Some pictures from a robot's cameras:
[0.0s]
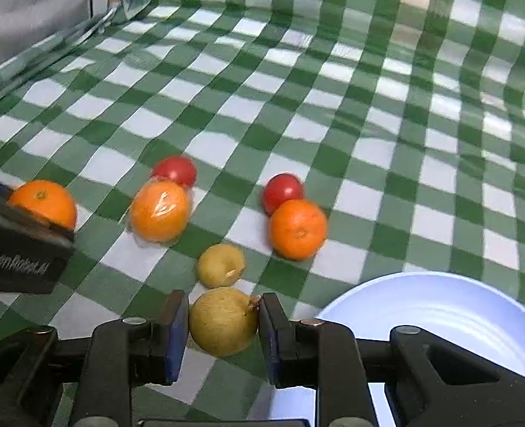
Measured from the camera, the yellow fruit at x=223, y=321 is 13.4 centimeters away.
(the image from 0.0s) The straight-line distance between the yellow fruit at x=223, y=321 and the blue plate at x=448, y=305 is 17.9 centimeters.
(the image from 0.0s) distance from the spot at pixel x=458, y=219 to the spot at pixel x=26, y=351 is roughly 31.9 centimeters
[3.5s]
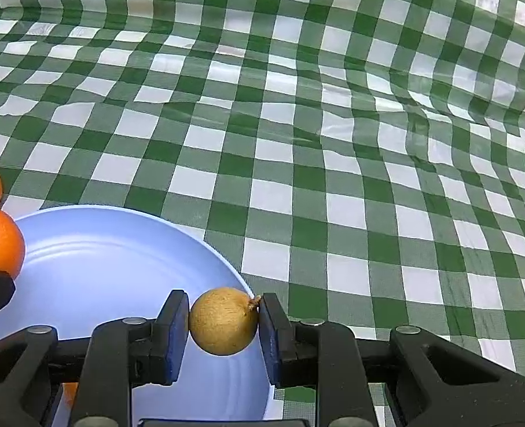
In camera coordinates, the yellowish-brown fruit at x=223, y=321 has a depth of 13.4 centimeters.
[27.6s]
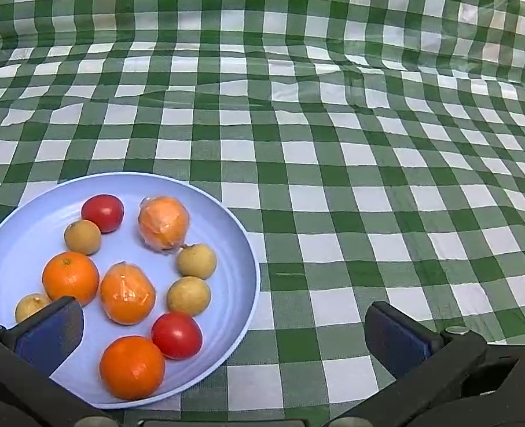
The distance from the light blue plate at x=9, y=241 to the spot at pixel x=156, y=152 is 16.7 centimeters.
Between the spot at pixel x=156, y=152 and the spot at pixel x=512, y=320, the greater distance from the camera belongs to the spot at pixel x=156, y=152.
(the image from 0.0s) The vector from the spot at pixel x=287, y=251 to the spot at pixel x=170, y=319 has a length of 17.1 centimeters.
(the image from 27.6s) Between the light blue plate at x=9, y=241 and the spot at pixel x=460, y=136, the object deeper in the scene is the spot at pixel x=460, y=136.
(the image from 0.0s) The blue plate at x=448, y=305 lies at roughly 25.3 centimeters from the camera.
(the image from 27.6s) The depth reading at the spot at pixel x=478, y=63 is 62.7 centimeters.
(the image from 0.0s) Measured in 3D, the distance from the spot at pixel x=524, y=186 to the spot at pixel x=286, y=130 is 23.5 centimeters.
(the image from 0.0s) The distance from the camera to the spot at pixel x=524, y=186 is 35.7 centimeters.
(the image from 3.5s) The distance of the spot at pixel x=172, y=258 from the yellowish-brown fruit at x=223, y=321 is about 13.8 centimeters.
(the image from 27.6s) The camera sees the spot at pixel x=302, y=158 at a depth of 42.2 centimeters.
